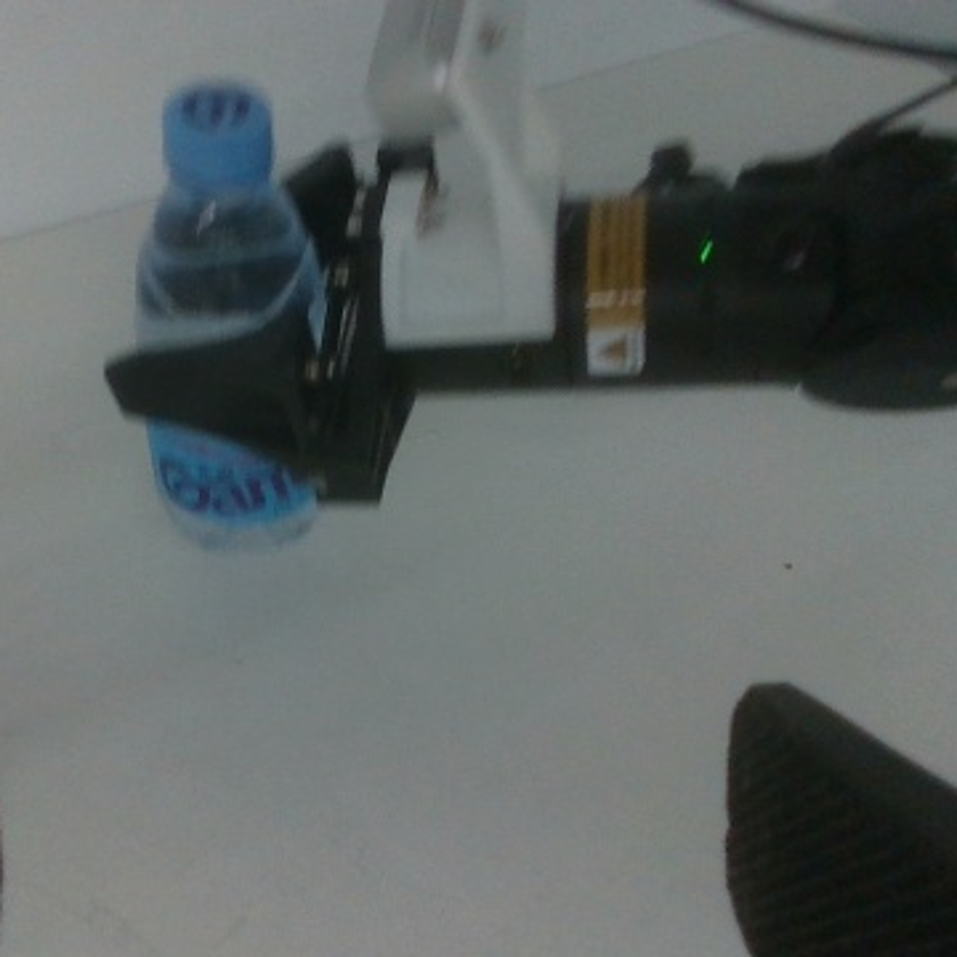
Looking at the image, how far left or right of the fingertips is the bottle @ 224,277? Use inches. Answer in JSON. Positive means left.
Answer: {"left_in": 1.4}
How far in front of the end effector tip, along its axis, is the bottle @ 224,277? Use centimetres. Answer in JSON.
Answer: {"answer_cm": 25.0}
